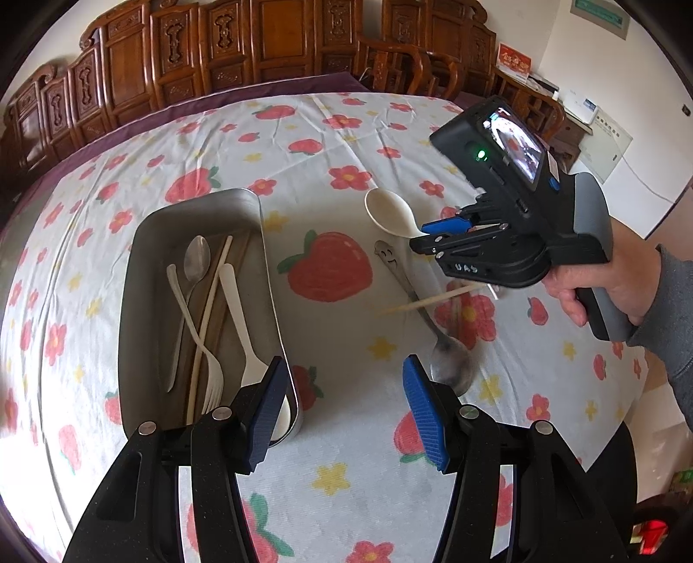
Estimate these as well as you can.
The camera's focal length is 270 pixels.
Q: From where this photo was taken, how far away is point (523, 395)?
A: 0.196 meters.
Q: Compare point (521, 171) with point (382, 264): which one is closer to the camera?
A: Point (521, 171).
Q: Tell me the distance between the camera and point (230, 90).
A: 0.759 meters.
Q: does point (403, 262) sit closer to the lens than point (469, 226) does
(yes/no)
A: No.
Q: Quick one: depth of point (283, 454)?
A: 0.163 meters.
Q: What is the distance between point (230, 90) and point (521, 171), measured point to point?
A: 1.146 meters.
Q: Any idea how far point (403, 262) is from point (382, 264)?
A: 0.021 meters.
